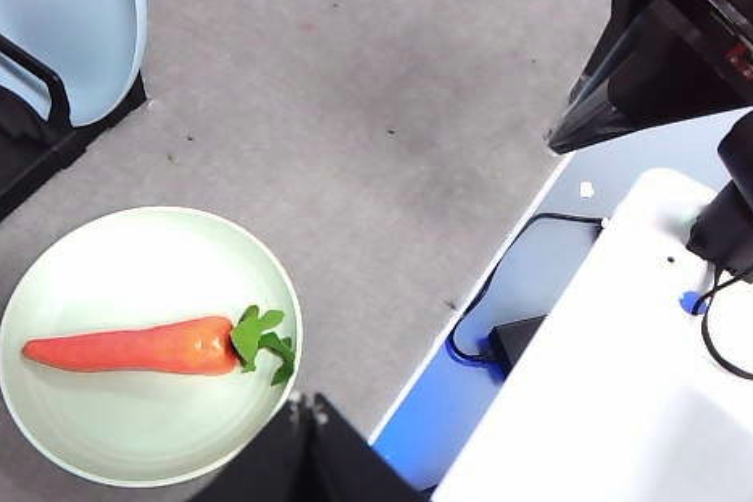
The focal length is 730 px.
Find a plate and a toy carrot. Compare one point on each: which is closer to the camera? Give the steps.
Plate: pixel (139, 268), depth ~ 52.5 cm
Toy carrot: pixel (200, 346), depth ~ 47.3 cm
Depths: 47.3 < 52.5
Closer to the camera: toy carrot
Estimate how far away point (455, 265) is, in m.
0.553
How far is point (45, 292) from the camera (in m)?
0.500
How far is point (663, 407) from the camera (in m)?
0.507
